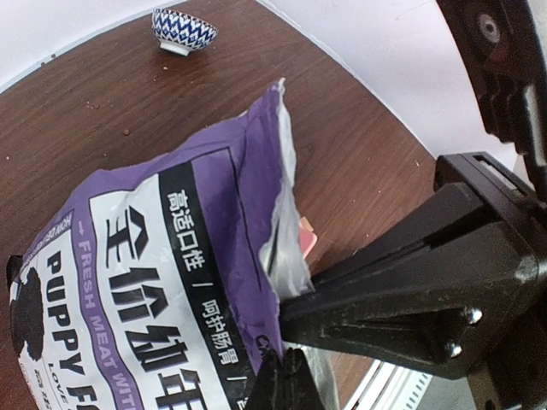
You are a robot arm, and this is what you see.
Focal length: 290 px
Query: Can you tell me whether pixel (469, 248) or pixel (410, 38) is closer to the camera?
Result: pixel (469, 248)
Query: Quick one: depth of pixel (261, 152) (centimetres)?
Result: 10.8
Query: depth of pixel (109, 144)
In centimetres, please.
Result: 33.0
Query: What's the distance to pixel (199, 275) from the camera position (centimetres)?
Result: 11.7
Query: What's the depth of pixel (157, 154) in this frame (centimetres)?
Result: 35.2
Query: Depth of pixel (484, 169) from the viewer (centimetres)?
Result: 9.3
